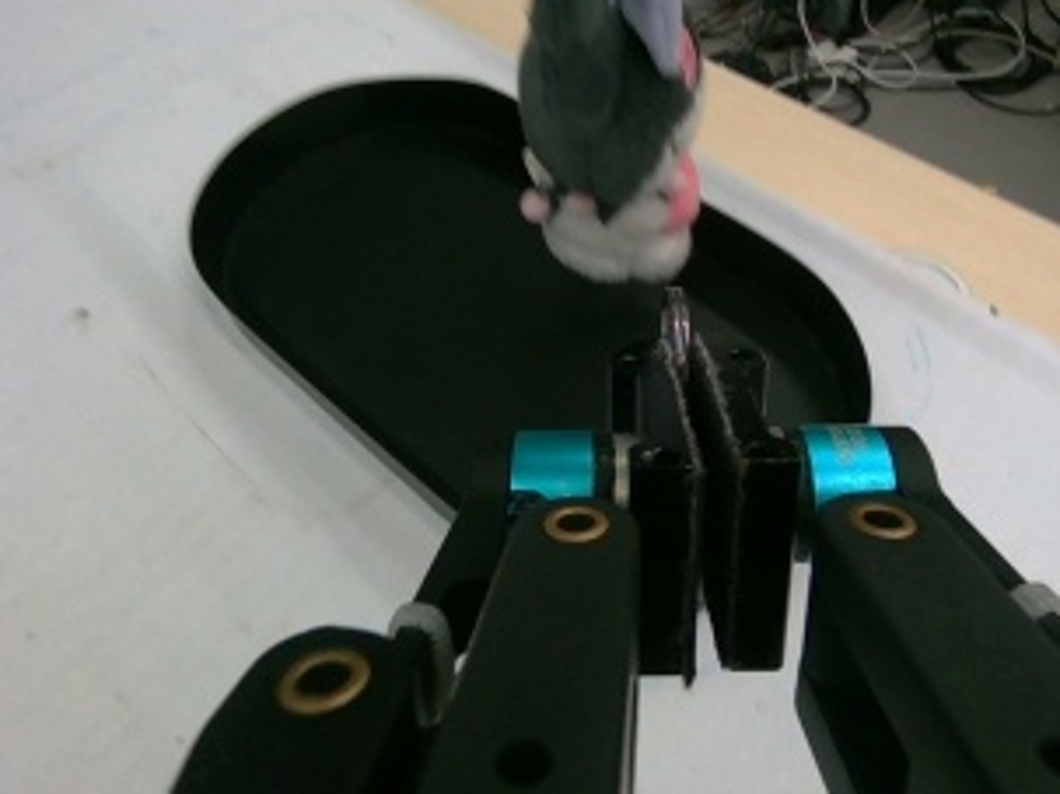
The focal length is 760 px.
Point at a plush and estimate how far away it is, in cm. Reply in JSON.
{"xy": [610, 61], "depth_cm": 18.6}
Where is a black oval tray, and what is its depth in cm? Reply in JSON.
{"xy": [372, 257], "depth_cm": 33.7}
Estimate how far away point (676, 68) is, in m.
0.199
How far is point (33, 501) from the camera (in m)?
0.278
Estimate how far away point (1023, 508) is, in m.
0.258
